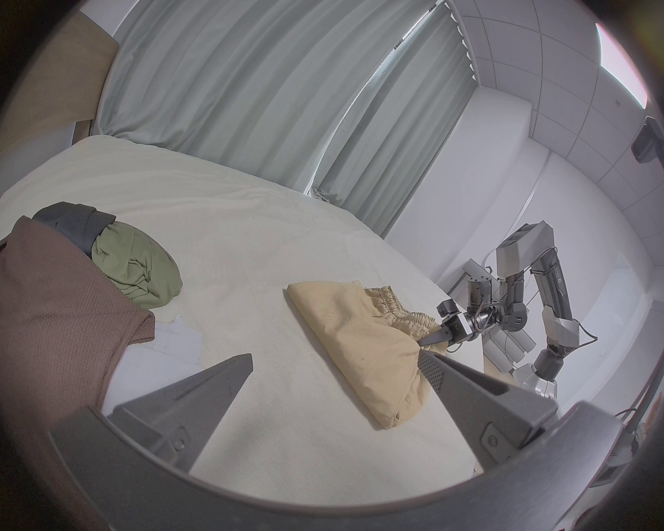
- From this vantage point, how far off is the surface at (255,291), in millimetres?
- 265 millimetres
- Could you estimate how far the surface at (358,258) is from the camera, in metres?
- 0.647 metres
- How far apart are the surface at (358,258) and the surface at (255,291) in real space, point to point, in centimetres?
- 44.3 centimetres
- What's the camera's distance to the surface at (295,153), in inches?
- 42.5 inches
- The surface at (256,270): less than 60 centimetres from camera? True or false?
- true
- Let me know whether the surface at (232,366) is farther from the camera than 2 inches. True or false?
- true
